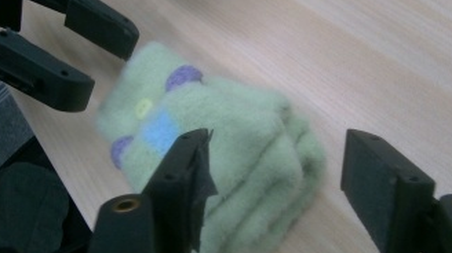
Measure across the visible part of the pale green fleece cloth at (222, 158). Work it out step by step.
True size ~ 12.1 cm
Opposite edges: (141, 49), (281, 238)
Apparent size = sqrt((281 - 141)**2 + (238 - 49)**2) = 235 px
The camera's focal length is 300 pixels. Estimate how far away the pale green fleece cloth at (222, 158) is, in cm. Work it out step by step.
Depth = focal length * true size / apparent size = 300 * 12.1 / 235 = 15.4 cm
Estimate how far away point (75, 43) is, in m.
0.231
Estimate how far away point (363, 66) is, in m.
0.165
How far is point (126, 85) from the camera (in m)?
0.158
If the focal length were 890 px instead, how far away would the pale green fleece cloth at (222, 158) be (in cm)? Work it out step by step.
Depth = focal length * true size / apparent size = 890 * 12.1 / 235 = 45.8 cm
